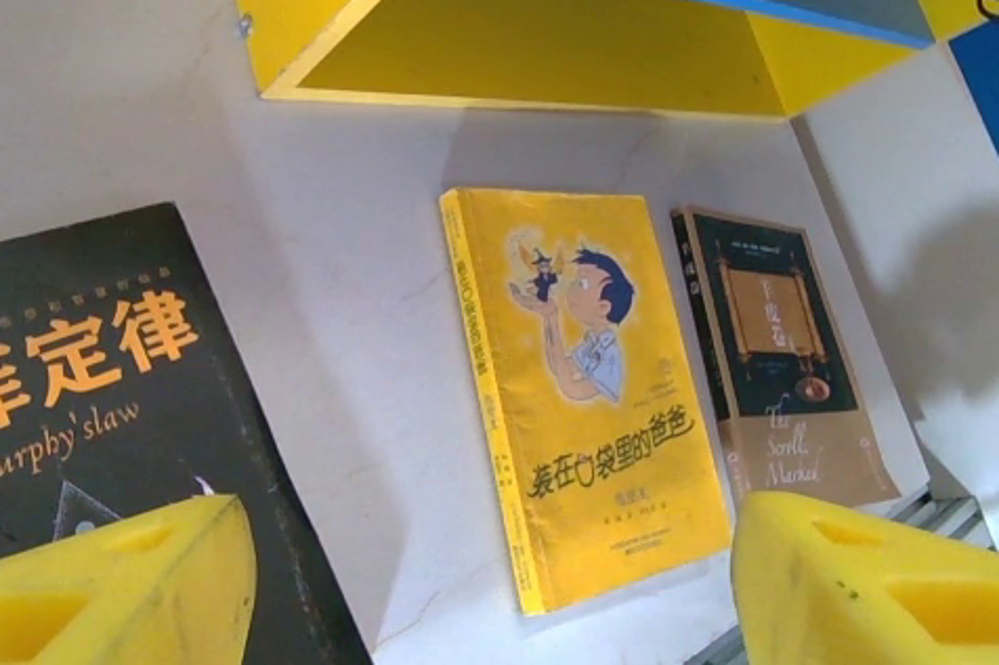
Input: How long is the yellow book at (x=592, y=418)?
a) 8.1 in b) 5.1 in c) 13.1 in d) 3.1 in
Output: a
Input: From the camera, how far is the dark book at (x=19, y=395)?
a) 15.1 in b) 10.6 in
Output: b
